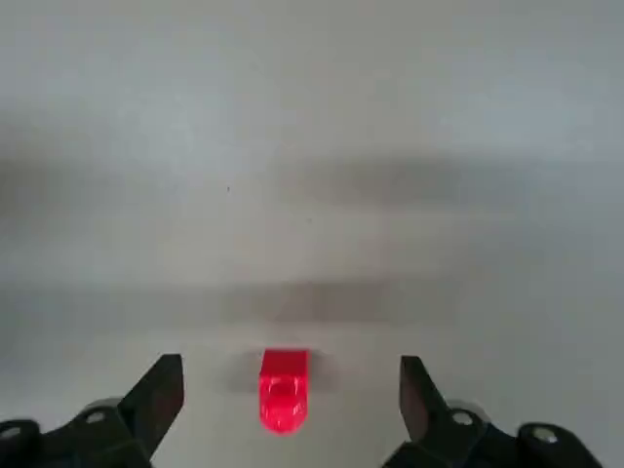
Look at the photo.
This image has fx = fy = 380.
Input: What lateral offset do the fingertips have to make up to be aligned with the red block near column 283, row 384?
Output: 1.3 cm to the left
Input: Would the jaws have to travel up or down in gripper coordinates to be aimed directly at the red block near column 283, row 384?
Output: down
